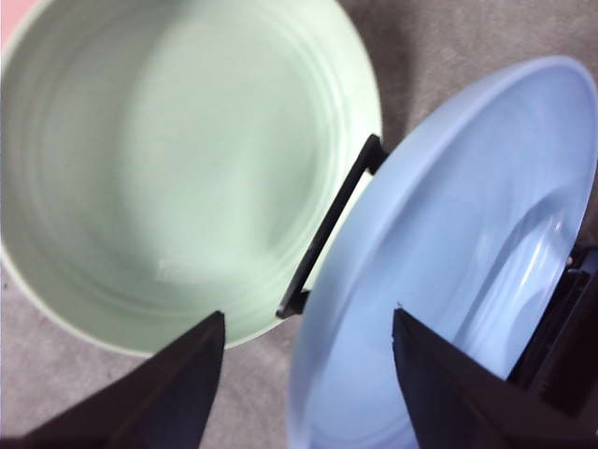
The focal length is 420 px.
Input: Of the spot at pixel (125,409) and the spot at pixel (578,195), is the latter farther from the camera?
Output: yes
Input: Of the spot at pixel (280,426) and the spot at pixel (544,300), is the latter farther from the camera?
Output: no
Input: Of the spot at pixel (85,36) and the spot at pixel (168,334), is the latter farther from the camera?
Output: yes
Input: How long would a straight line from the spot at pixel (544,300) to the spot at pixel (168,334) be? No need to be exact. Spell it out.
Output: twenty centimetres
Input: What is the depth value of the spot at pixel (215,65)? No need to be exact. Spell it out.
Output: twenty-one centimetres
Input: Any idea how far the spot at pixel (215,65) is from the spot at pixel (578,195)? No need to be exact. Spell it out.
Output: twenty centimetres
